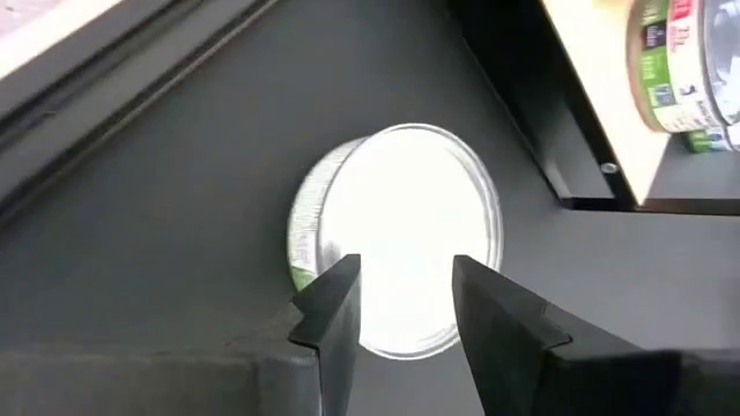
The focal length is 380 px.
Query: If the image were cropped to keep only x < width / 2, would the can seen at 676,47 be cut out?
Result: yes
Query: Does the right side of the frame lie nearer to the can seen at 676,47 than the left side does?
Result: yes
